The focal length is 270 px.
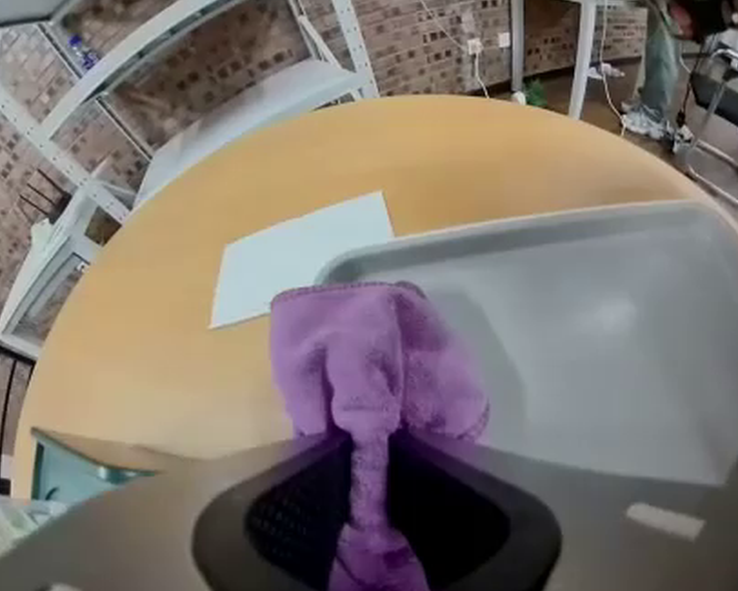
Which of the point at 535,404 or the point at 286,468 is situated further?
the point at 535,404

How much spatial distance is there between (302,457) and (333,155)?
10.71 inches

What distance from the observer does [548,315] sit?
0.121m

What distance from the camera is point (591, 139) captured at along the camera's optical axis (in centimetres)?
18.8

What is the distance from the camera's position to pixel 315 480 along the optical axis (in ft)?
0.243

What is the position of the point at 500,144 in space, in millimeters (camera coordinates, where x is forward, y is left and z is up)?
(210, -115, 132)

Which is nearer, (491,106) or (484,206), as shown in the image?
(484,206)

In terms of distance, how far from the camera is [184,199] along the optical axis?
328 mm

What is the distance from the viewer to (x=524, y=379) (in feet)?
0.365

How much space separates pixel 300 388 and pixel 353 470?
0.038 meters

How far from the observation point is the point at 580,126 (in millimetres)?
199

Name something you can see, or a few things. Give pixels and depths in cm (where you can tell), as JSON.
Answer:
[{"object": "cloth", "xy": [375, 362], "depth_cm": 10.3}, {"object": "tray", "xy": [629, 328]}]

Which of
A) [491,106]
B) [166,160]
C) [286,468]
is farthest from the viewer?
[166,160]

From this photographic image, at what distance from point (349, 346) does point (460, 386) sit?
0.050 meters

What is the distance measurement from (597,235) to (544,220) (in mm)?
37

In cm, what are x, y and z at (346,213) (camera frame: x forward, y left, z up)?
(21.4, 1.8, 6.6)

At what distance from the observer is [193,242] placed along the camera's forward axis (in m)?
0.264

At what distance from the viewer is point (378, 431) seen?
95 millimetres
